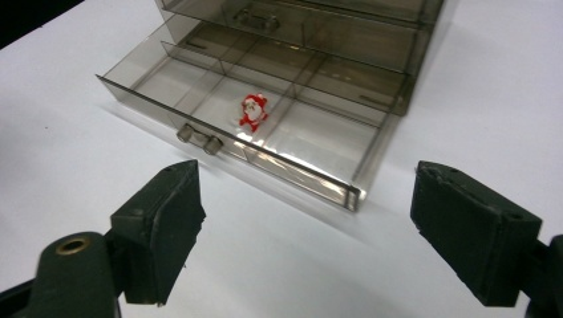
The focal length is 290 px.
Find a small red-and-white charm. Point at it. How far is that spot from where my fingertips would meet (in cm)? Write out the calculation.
Where the fingertips would meet: at (303, 175), depth ≈ 11.2 cm
Small red-and-white charm: at (255, 115), depth ≈ 21.1 cm
Ahead = object depth - fingertip depth = 21.1 - 11.2 = 9.9 cm
Right of the fingertips ≈ -2.7 cm
Down from the fingertips ≈ -3.8 cm
Distance = √(ahead² + right² + down²) = √(9.9² + (-2.7)² + (-3.8)²) = 10.9 cm
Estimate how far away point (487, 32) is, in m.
0.248
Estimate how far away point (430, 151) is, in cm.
18.9
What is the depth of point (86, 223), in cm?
19.1
